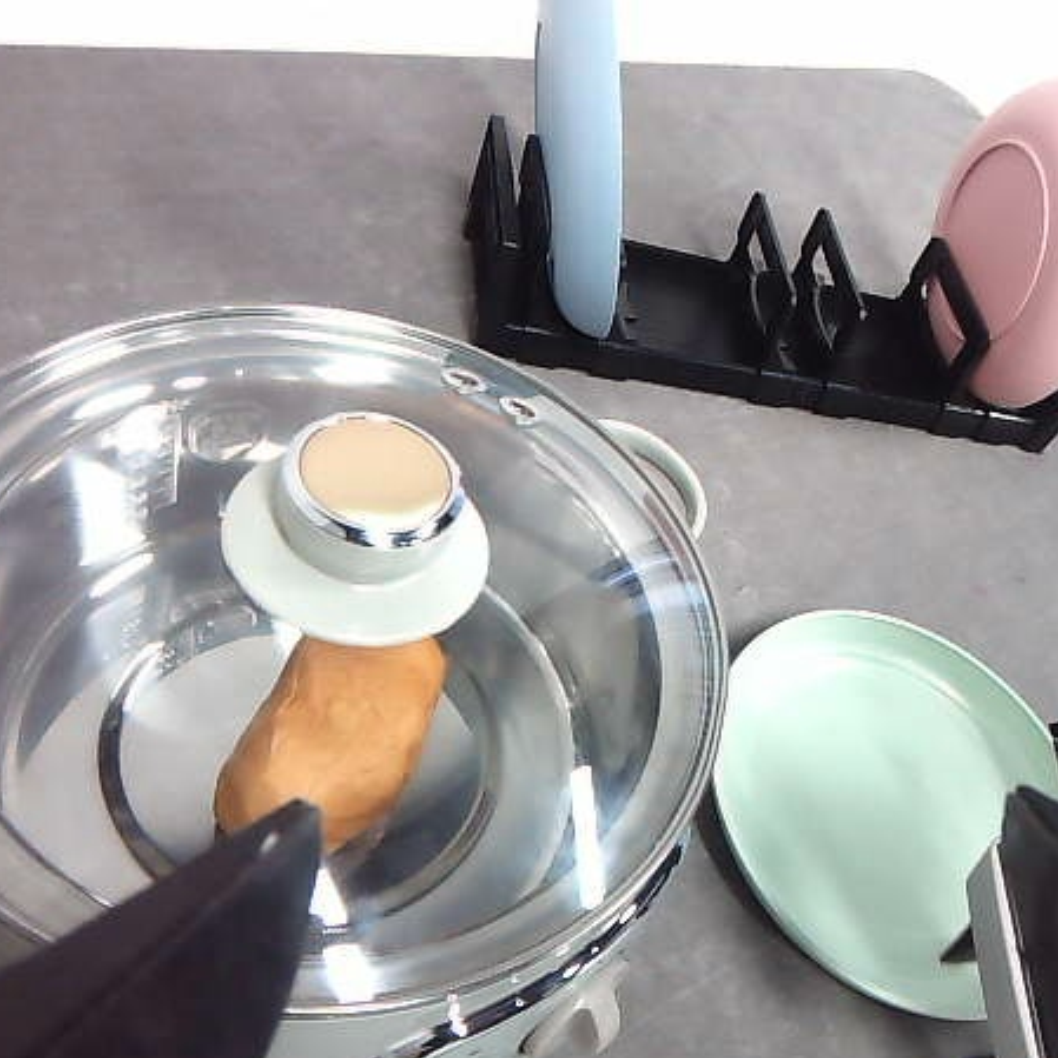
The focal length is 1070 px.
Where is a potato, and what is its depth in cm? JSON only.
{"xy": [335, 736], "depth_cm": 33.1}
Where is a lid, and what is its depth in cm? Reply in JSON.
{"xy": [86, 658], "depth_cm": 37.2}
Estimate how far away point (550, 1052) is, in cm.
39.8
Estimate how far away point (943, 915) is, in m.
0.494
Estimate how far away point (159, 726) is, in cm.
38.4
